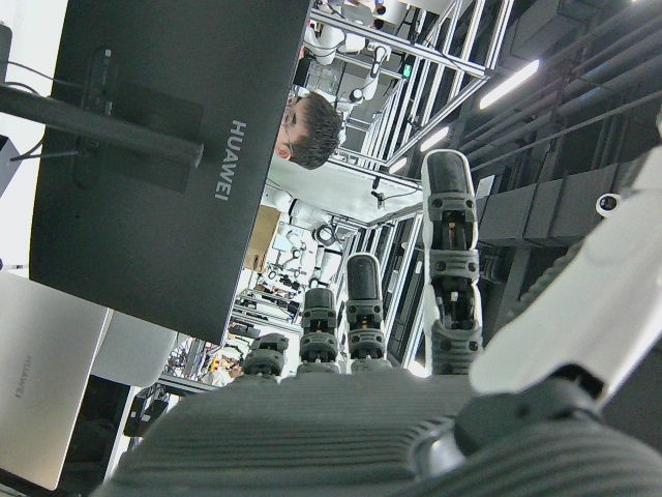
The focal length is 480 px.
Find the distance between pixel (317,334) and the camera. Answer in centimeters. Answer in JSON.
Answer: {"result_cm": 21.0}
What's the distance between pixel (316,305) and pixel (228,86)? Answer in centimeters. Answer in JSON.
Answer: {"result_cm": 50.9}
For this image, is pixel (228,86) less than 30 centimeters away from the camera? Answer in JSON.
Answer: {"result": false}
